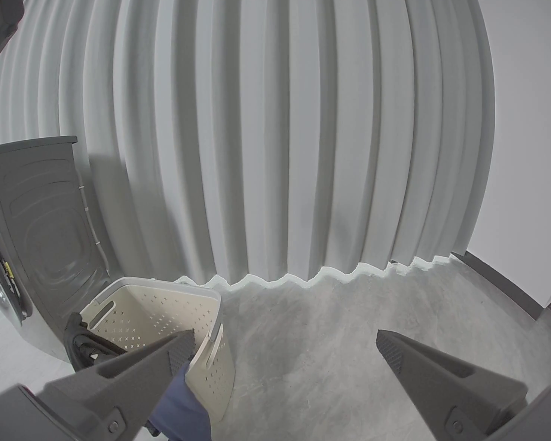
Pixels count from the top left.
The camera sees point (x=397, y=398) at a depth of 0.393 m.
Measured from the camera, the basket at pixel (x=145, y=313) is 0.535 m away.
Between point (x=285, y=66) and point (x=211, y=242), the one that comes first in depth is point (x=285, y=66).
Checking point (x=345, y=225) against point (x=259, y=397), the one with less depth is point (x=259, y=397).
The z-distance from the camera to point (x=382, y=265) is 1.015 m.
